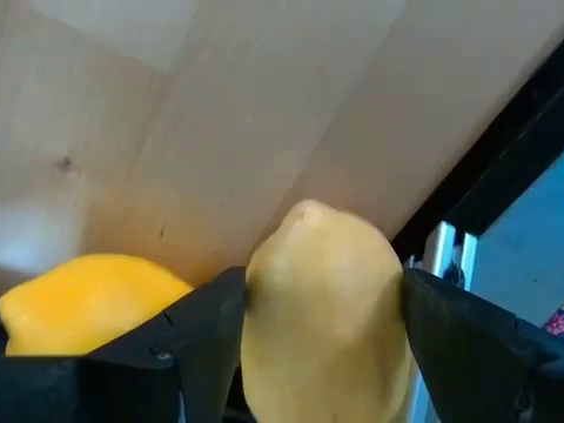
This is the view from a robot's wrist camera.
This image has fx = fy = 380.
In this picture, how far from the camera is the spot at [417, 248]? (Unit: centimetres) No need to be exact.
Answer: 15
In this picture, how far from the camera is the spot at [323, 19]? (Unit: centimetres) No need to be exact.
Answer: 10
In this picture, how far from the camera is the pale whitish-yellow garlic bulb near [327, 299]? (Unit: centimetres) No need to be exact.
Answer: 10
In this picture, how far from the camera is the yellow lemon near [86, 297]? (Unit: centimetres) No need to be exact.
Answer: 11
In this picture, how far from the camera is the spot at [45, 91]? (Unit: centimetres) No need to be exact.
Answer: 11
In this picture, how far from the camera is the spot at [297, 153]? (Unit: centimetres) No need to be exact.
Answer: 12
